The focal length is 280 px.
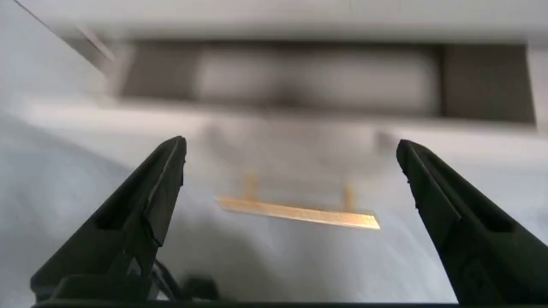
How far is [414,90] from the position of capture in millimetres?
363

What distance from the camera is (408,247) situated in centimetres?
29.8

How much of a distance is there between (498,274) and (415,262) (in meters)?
0.256

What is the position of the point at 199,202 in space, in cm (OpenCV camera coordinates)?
(-9.5, 6.3, 36.1)

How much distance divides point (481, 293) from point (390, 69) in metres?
0.348

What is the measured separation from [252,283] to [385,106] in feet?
0.906

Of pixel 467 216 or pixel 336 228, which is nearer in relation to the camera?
pixel 467 216

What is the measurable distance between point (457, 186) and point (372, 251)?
0.785 feet

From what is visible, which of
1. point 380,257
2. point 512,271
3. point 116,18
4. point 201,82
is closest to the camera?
point 512,271

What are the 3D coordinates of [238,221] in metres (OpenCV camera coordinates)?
(-0.043, 0.084, 0.348)

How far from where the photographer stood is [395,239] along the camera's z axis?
0.305 meters

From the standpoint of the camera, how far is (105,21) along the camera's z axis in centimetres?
19.8

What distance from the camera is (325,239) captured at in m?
0.321

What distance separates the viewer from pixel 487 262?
73 millimetres

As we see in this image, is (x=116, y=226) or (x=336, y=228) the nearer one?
(x=116, y=226)

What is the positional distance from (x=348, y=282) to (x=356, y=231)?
2.17 inches

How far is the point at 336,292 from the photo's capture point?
296 millimetres

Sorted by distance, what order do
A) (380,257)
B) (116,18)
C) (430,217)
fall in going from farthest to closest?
(380,257) → (116,18) → (430,217)

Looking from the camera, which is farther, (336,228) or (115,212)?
(336,228)

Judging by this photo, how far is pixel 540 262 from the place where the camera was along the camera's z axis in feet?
0.217

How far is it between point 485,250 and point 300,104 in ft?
1.071

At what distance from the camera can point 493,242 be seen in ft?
0.238

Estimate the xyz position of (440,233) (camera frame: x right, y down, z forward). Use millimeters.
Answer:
(56, 27, 93)
